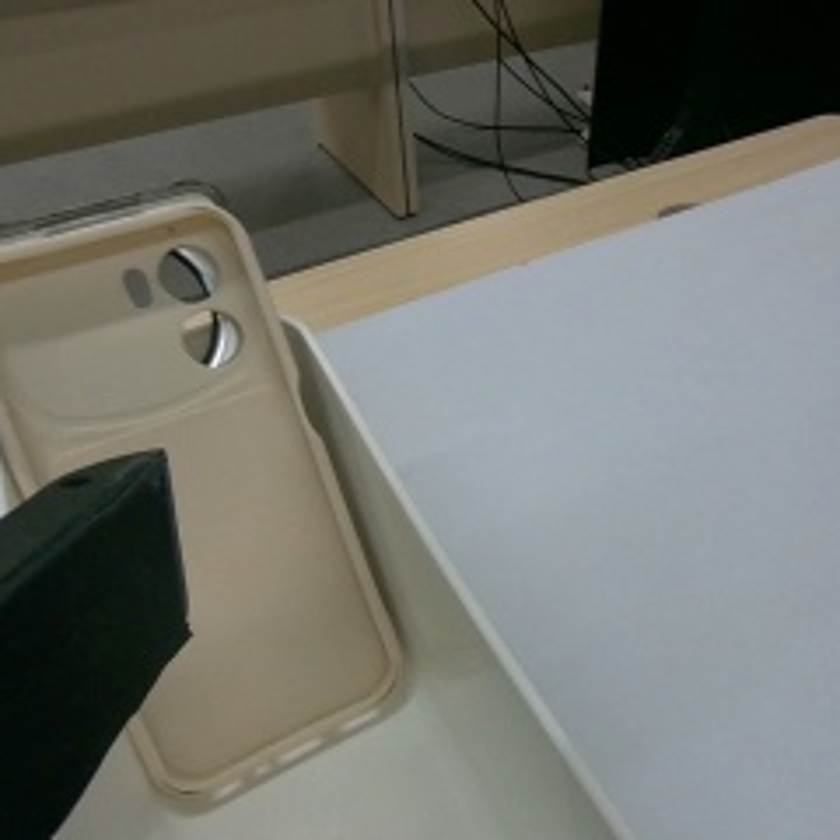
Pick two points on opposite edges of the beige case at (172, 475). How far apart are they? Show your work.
Physical size ≈ 17.6 cm
Edges: (79, 221), (280, 766)
Size in pixels = √((280 − 79)² + (766 − 221)²) = 581 px
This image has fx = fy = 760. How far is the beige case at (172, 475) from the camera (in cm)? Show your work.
Depth = focal length × physical size / size in pixels = 760 × 17.6 / 581 = 23.0 cm
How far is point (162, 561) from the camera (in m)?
0.086
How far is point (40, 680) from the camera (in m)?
0.066
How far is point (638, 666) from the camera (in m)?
0.264
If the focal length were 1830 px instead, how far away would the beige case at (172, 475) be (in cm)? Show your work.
Depth = focal length × physical size / size in pixels = 1830 × 17.6 / 581 = 55.4 cm
